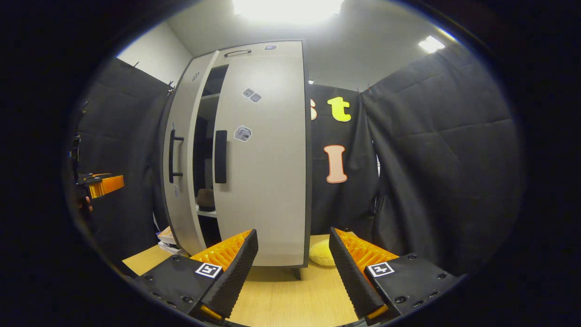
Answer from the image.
(1) which is deeper the spot at pixel (374, 199) or the spot at pixel (259, 160)
Use a full sentence.
Solution: Between the spot at pixel (374, 199) and the spot at pixel (259, 160), the more distant from the lens is the spot at pixel (374, 199).
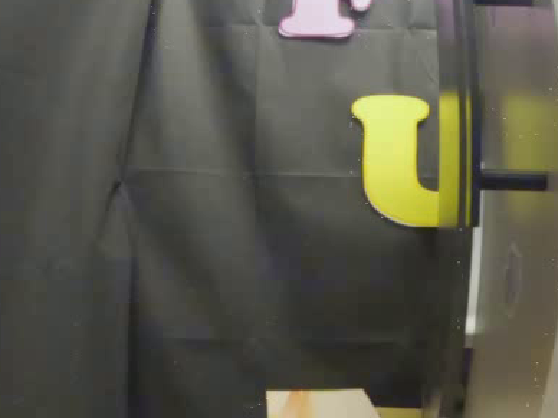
(2) which is deeper the spot at pixel (289, 213) or the spot at pixel (36, 367)
Use a full sentence.
Solution: Between the spot at pixel (289, 213) and the spot at pixel (36, 367), the more distant from the lens is the spot at pixel (289, 213).
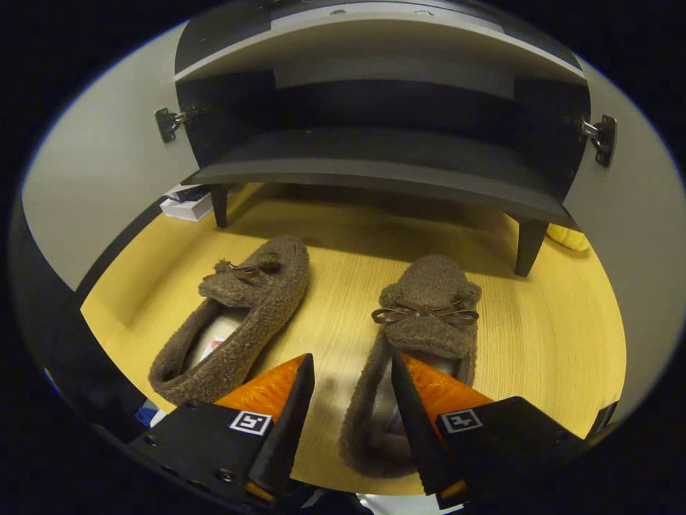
(3) which is deeper the spot at pixel (518, 303) or the spot at pixel (181, 201)
Use a full sentence.
Solution: Between the spot at pixel (518, 303) and the spot at pixel (181, 201), the more distant from the lens is the spot at pixel (181, 201).
